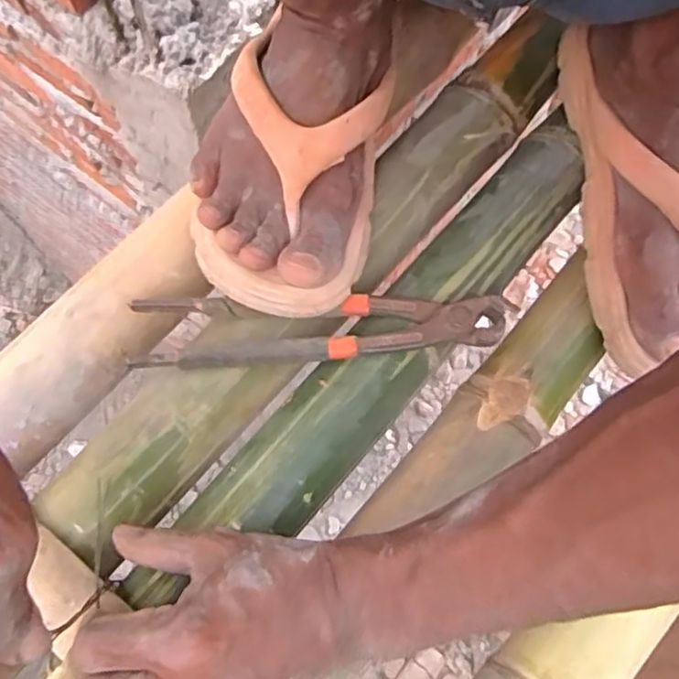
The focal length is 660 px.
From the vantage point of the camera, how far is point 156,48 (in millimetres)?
599

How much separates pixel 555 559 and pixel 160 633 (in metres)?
0.165

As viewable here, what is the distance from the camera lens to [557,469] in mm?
242

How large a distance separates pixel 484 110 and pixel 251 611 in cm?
35.6

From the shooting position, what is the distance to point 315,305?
14.67 inches

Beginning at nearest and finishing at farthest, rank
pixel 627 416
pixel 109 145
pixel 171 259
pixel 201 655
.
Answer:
pixel 627 416 → pixel 201 655 → pixel 171 259 → pixel 109 145

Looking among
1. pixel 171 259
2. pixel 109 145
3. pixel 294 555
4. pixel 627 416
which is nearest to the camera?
pixel 627 416

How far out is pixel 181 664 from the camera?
27.4 cm

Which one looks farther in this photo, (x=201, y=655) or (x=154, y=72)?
(x=154, y=72)

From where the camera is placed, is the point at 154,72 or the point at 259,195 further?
the point at 154,72

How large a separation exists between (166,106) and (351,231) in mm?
335

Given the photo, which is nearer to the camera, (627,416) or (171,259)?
(627,416)

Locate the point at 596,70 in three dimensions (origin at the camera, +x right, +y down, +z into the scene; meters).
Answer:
(0.162, -0.170, 0.419)

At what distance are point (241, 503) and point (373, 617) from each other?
10.8 centimetres

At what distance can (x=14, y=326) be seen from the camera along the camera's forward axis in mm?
2595

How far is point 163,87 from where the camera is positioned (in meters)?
0.605

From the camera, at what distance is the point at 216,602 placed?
291 mm

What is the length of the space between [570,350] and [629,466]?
20.0cm

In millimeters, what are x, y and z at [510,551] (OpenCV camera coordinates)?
(63, 78, 245)

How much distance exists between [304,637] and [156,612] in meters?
0.065

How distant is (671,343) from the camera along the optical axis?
391 mm

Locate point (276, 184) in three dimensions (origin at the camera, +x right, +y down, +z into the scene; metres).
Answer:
(-0.037, -0.093, 0.396)

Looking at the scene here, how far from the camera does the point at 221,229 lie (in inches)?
15.21
